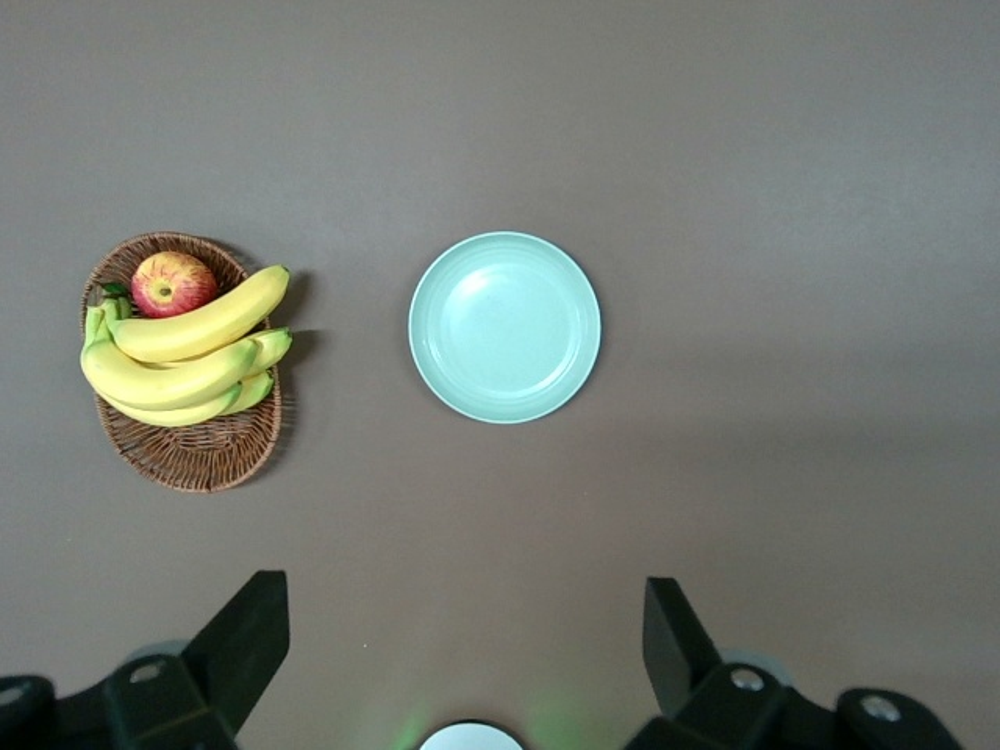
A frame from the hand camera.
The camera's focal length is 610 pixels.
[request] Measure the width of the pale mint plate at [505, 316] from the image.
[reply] About 198 millimetres.
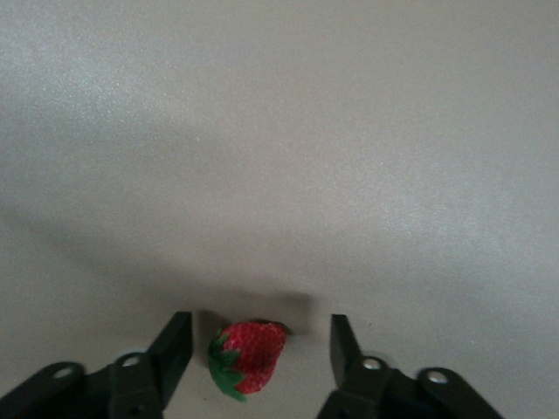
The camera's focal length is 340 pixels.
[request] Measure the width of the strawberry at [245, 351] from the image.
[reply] About 29 millimetres.
